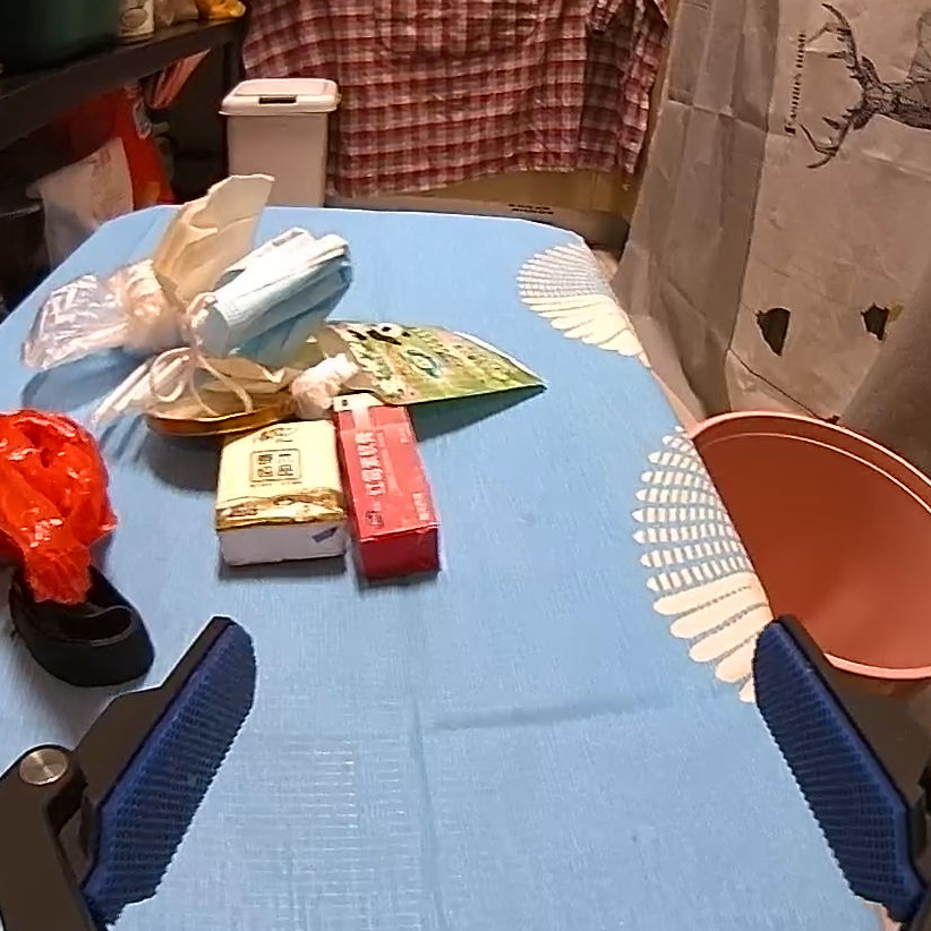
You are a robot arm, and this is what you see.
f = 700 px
If the pink bin at (855, 546) were shoved to the right across the picture, would it head toward the edge or the middle? Answer in JSON.
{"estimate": "the edge"}
If this photo were rotated 180 degrees, would the pink bin at (855, 546) end up right of centre? Answer in JSON.
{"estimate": "no"}
